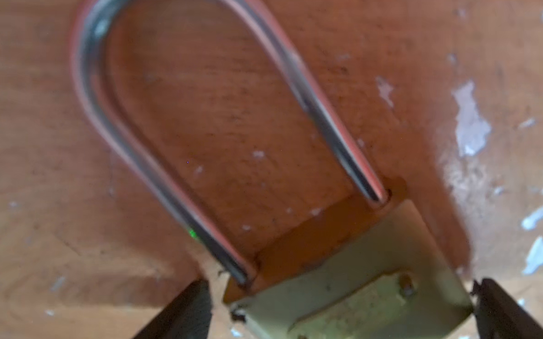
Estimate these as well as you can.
- The brass padlock @ [353, 314] from the surface at [59, 164], distance? [mm] No need to be exact.
- about 82 mm
- Depth to the surface at [363, 19], please. [mm] No need to be exact.
- about 64 mm
- How far into the scene is the brass padlock @ [353, 314], counting from the camera? [mm] No need to be exact.
- about 81 mm
- What is the distance between the camera and the surface at [175, 149]? [mm] No need to be exact.
- about 86 mm
- Estimate the distance that separates the surface at [124, 132] and the surface at [192, 127]. [mm] No need to be exact.
- about 15 mm
